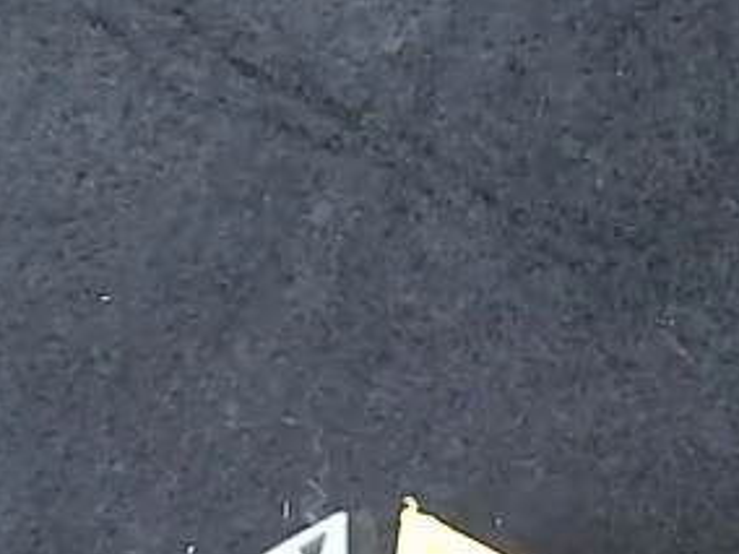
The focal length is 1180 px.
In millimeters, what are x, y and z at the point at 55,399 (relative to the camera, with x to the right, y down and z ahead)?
(-46, 18, 175)

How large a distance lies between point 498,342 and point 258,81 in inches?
2.23

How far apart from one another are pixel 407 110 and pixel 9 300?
6.8cm

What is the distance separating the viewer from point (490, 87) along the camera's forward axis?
0.641 feet

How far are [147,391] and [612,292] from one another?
73 mm

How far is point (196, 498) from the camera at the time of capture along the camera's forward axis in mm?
172

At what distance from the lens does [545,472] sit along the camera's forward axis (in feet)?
0.577

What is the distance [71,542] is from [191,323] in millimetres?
36

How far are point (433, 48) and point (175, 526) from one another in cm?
8.7

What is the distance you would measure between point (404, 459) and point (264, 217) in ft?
0.143

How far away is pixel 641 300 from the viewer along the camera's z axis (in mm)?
185

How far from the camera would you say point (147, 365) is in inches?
6.99

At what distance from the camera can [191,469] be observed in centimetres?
17.3

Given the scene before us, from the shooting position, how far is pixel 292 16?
7.76 inches

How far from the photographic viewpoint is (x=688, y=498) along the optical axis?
17.6 cm

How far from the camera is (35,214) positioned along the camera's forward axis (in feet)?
0.604

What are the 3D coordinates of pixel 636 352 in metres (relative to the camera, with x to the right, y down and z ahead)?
(0.042, 0.012, 0.183)

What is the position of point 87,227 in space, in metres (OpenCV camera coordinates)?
(-0.043, -0.007, 0.184)
